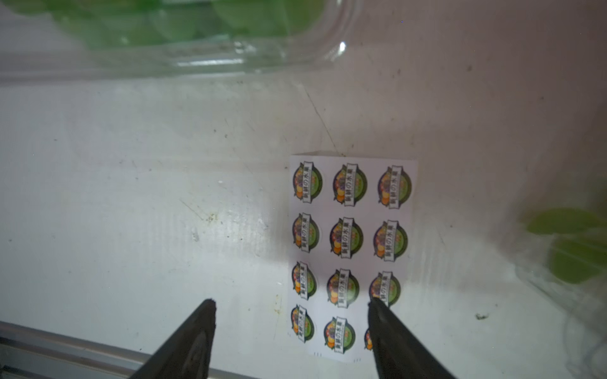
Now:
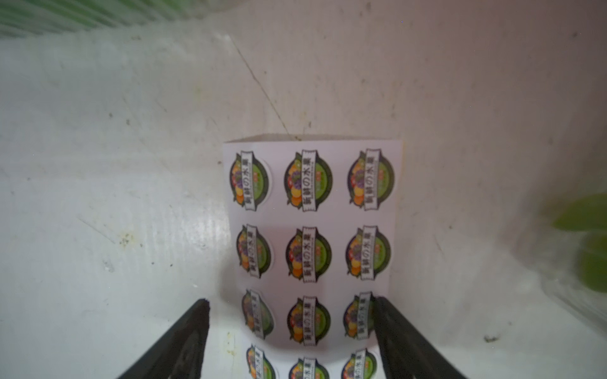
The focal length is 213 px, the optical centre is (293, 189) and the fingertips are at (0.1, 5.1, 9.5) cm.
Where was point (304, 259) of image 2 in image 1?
[343, 241]
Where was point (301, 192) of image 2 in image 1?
[344, 192]
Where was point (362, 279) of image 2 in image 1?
[385, 260]
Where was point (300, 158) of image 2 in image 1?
[345, 168]
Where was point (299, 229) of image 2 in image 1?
[341, 218]
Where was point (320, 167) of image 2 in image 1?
[359, 175]
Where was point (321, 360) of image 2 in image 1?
[350, 321]
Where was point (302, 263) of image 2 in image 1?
[341, 243]
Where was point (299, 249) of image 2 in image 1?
[340, 233]
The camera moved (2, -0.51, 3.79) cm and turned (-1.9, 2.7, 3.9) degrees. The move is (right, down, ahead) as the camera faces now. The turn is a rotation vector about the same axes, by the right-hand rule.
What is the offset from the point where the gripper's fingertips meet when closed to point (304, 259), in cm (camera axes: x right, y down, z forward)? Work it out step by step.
Same point in image 1: (343, 241)
Lens distortion: small
Without the rotation = (343, 241) rotated by (1.9, -2.7, -3.9) degrees = (335, 230)
Disparity in x = 335 - 304 = 31 px
Pixels from centre = 335 - 293 = 42 px
Depth = (focal length * move right - pixels from centre * move ahead) / disparity = (213 * 2 - 42 * 3.79) / 31 = (426 - 159.18) / 31 = 266.82 / 31 = 8.6 cm
Right of the camera = (x - centre x) * depth / focal length = (304 - 293) * 8.6 / 213 = 0.4 cm
Down from the camera = (y - centre y) * depth / focal length = (259 - 189) * 8.6 / 213 = 2.8 cm
Offset = (right, down, depth) - fingertips = (0.4, 2.8, 8.6) - (0.1, 5.1, 9.5) = (0.3, -2.3, -0.9) cm
Between the fingers? no
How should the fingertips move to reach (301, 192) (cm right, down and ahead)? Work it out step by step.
Same point in image 1: (344, 192)
Lens distortion: small
Without the rotation = (344, 192) rotated by (1.9, -2.7, -3.9) degrees = (333, 182)
Disparity in x = 333 - 301 = 32 px
Pixels from centre = 333 - 293 = 40 px
Depth = (focal length * move right - pixels from centre * move ahead) / disparity = (213 * 2 - 40 * 3.79) / 32 = (426 - 151.6) / 32 = 274.4 / 32 = 8.6 cm
Right of the camera = (x - centre x) * depth / focal length = (301 - 293) * 8.6 / 213 = 0.3 cm
Down from the camera = (y - centre y) * depth / focal length = (192 - 189) * 8.6 / 213 = 0.1 cm
Offset = (right, down, depth) - fingertips = (0.3, 0.1, 8.6) - (0.1, 5.1, 9.5) = (0.2, -5.0, -0.9) cm
Between the fingers? no
